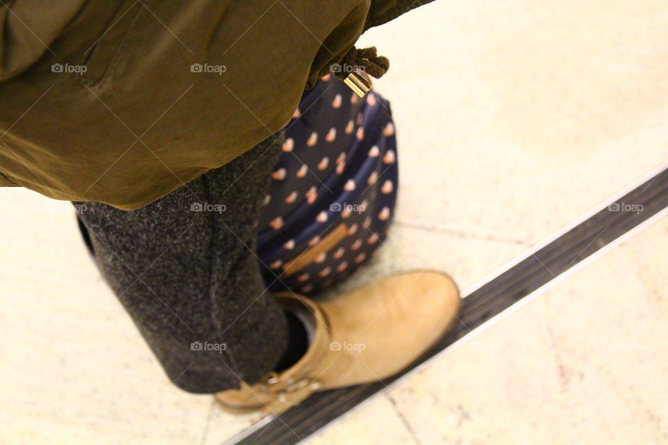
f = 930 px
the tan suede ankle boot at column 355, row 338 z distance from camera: 1.006 meters
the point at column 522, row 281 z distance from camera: 1.065 meters
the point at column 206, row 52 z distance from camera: 0.591 meters
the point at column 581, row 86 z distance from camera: 1.151 meters
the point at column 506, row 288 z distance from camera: 1.068 meters
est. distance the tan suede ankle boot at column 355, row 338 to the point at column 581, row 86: 0.431 meters
